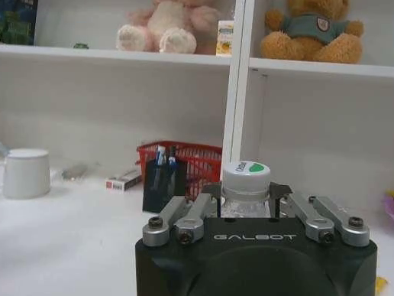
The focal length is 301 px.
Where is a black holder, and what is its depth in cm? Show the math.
Position in the image: (159, 185)
Edges: (144, 185), (185, 187)
Size in the image = √((185 - 144)² + (187 - 185)²) = 41 px
True size ≈ 8.8 cm
Distance from the camera = focal length × true size / size in the image = 301 × 8.8 / 41 = 64.6 cm
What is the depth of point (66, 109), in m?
1.012
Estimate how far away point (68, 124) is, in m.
1.012
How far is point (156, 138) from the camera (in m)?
0.926
